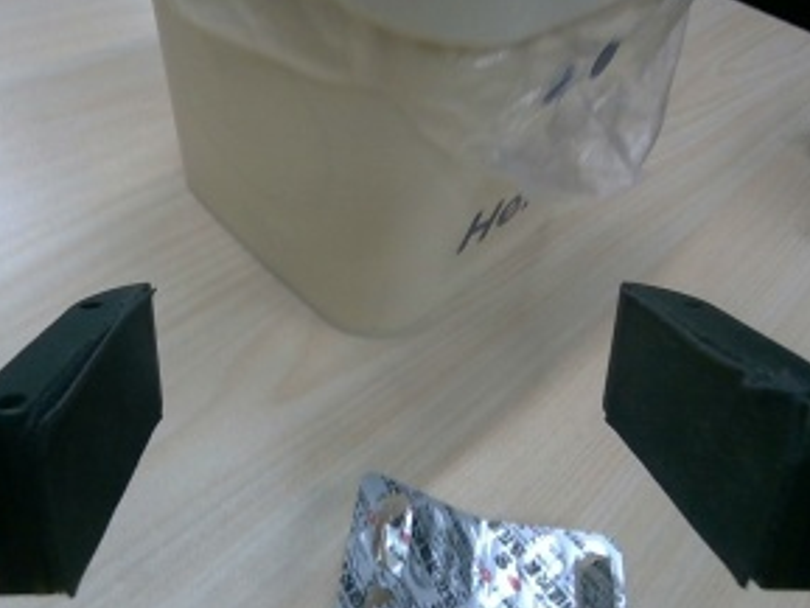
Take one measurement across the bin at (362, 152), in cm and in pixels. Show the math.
Real size ≈ 18.1 cm
Opposite edges: (180, 138), (657, 138)
Size in pixels = 657 − 180 = 477 px
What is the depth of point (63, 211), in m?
0.27
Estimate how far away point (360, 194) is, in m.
0.19
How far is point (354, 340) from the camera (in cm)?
24.3
